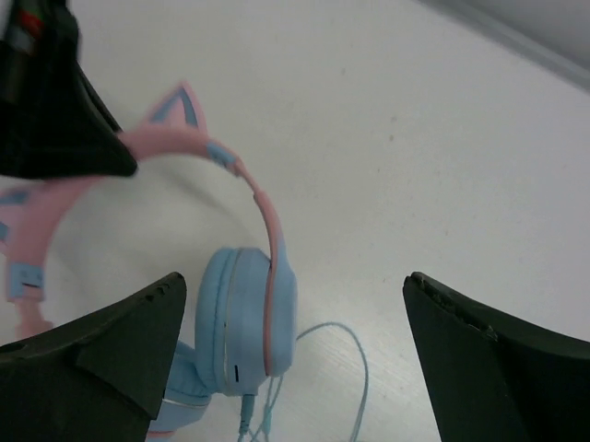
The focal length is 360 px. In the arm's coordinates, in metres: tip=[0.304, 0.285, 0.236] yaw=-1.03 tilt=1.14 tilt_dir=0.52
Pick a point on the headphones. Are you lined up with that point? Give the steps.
Headphones: at (246, 304)
Going straight down, the gripper lands at: (283, 313)
Gap right in the picture ≈ -0.022 m
Gap up in the picture ≈ -0.006 m (as if seen from straight overhead; perspective puts the point's pixel above the landing spot)
Picture right, in the arm's axes = (cos(yaw), sin(yaw)) = (cos(-1.03), sin(-1.03)) = (0.515, -0.857)
Picture up, in the arm's axes = (-sin(yaw), cos(yaw)) = (0.857, 0.515)
Move = gap right × picture right + gap up × picture up = -0.022 × (0.515, -0.857) + (-0.006) × (0.857, 0.515) = (-0.016, 0.016) m
Target = tip + move = (0.304, 0.285) + (-0.016, 0.016) = (0.288, 0.301) m
Length of the move = √((-0.016)² + 0.016²) = 0.023 m
Lined up (within 0.02 m)? 0.023 ≥ 0.02, so no
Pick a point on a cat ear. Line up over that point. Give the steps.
Cat ear: at (179, 108)
Going straight down, the gripper lands at: (283, 313)
Gap right in the picture ≈ -0.077 m
Gap up in the picture ≈ 0.134 m
Picture right, in the arm's axes = (cos(yaw), sin(yaw)) = (cos(-1.03), sin(-1.03)) = (0.515, -0.857)
Picture up, in the arm's axes = (-sin(yaw), cos(yaw)) = (0.857, 0.515)
Move = gap right × picture right + gap up × picture up = -0.077 × (0.515, -0.857) + 0.134 × (0.857, 0.515) = (0.075, 0.135) m
Target = tip + move = (0.304, 0.285) + (0.075, 0.135) = (0.379, 0.420) m
Length of the move = √(0.075² + 0.135²) = 0.154 m
Lined up to begin with (within 0.02 m)? 0.154 ≥ 0.02, so no
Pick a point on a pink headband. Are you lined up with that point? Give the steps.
Pink headband: at (33, 209)
Going straight down, the gripper lands at: (283, 313)
Gap right in the picture ≈ -0.167 m
Gap up in the picture ≈ 0.058 m
Picture right, in the arm's axes = (cos(yaw), sin(yaw)) = (cos(-1.03), sin(-1.03)) = (0.515, -0.857)
Picture up, in the arm's axes = (-sin(yaw), cos(yaw)) = (0.857, 0.515)
Move = gap right × picture right + gap up × picture up = -0.167 × (0.515, -0.857) + 0.058 × (0.857, 0.515) = (-0.036, 0.173) m
Target = tip + move = (0.304, 0.285) + (-0.036, 0.173) = (0.268, 0.458) m
Length of the move = √((-0.036)² + 0.173²) = 0.177 m
Lined up (within 0.02 m)? 0.177 ≥ 0.02, so no
